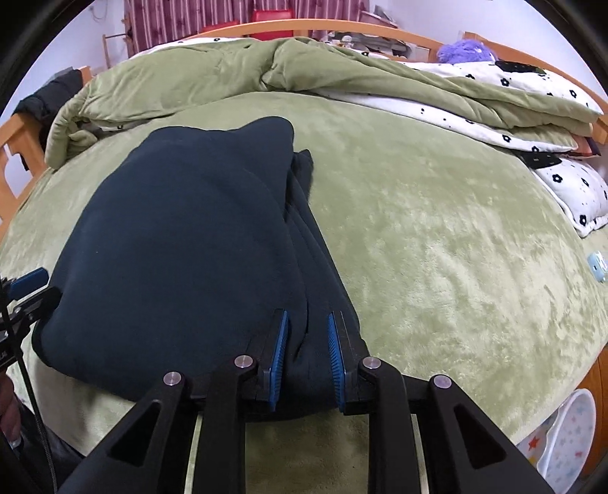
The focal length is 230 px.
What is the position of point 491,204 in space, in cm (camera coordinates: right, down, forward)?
(24.4, -7.4, 23.8)

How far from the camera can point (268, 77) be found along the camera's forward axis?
0.48m

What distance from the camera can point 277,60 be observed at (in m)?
0.46

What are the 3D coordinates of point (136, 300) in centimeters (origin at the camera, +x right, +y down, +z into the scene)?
(-9.8, 2.4, 10.5)

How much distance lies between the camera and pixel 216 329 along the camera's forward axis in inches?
4.30

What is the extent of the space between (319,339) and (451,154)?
38.0cm

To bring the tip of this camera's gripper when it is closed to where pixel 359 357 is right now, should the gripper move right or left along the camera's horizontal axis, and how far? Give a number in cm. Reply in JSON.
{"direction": "right", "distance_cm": 1.8}

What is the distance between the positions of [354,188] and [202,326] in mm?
205

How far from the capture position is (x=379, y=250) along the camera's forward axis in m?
0.19

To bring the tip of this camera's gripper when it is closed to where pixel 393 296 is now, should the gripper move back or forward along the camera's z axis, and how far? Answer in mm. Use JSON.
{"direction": "forward", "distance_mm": 38}

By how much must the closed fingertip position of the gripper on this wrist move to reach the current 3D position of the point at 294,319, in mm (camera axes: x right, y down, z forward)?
(-9, -5, -11)

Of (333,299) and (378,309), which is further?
(378,309)

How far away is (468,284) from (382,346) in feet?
0.34

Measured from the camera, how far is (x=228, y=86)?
481 millimetres

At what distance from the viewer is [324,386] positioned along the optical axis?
97 millimetres

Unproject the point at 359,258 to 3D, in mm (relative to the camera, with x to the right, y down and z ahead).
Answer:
(41, -1, 188)

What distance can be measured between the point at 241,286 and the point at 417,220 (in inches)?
7.06

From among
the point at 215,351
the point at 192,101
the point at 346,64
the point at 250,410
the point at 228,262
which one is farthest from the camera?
the point at 192,101

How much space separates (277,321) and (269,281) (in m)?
0.03

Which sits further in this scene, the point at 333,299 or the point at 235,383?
the point at 333,299

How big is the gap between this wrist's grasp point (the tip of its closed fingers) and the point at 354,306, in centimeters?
4.6

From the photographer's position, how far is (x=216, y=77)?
0.48 metres

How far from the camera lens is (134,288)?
109 mm

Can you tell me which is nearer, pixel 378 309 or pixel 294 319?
pixel 294 319

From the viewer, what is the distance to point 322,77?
42.3cm

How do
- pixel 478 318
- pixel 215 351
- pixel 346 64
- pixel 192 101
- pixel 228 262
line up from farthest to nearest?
pixel 192 101 → pixel 346 64 → pixel 478 318 → pixel 228 262 → pixel 215 351

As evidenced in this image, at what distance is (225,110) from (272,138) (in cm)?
35.7
